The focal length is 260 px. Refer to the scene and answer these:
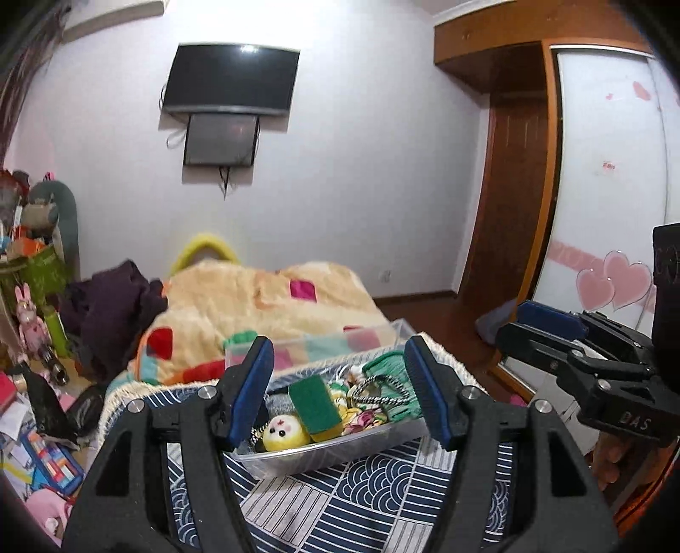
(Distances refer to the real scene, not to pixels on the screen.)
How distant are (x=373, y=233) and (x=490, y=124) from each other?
1.582 metres

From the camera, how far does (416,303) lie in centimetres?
223.3

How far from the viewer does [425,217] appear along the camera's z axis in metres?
1.996

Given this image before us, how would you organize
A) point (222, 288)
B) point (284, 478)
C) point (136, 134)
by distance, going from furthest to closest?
point (136, 134), point (222, 288), point (284, 478)

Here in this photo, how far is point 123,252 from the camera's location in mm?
1159

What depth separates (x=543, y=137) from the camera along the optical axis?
136.9 cm

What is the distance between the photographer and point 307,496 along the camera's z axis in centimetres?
19.8

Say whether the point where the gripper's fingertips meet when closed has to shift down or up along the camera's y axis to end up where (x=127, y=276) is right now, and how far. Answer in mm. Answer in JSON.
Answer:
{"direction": "up", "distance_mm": 32}

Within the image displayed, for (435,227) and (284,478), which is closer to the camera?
(284,478)

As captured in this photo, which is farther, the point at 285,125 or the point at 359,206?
the point at 359,206

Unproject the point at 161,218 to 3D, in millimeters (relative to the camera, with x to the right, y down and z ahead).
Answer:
(-1021, -325, 1216)

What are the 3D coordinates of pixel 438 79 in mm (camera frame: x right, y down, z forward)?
(794, -1587, 1570)

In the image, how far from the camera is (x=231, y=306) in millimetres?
692

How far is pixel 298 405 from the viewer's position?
0.221 meters

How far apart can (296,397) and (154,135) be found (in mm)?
1548

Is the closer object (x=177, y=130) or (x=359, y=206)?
(x=177, y=130)

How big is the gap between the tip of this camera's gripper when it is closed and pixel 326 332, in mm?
551

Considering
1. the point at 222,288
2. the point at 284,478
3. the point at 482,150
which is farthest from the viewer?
the point at 482,150

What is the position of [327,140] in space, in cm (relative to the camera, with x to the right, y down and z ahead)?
(-8.2, -82.8, 145.9)

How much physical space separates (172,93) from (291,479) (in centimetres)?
161.6

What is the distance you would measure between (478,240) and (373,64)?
172.0cm

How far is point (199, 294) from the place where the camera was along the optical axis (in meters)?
0.694

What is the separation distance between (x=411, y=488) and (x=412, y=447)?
0.195ft

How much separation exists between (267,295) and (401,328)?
48.8 centimetres

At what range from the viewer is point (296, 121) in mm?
1340

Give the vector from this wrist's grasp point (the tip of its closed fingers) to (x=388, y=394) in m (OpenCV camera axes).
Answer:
(0.052, 0.094, 0.129)

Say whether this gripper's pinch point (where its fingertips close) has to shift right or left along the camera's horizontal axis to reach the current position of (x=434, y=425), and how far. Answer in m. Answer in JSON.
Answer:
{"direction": "right", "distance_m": 0.034}
